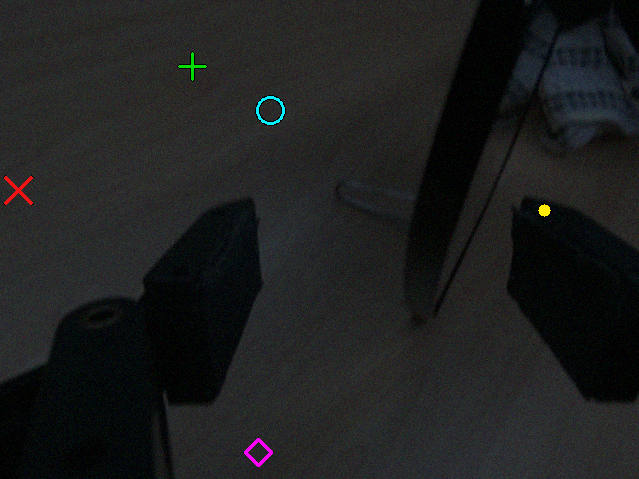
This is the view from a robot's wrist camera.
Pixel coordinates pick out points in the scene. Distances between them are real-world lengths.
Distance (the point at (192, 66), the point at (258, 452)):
10 inches
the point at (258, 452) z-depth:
7 inches
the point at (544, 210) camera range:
4 inches
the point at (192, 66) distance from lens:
13 inches
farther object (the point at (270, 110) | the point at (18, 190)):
The point at (270, 110)
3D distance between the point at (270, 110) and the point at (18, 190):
6 inches
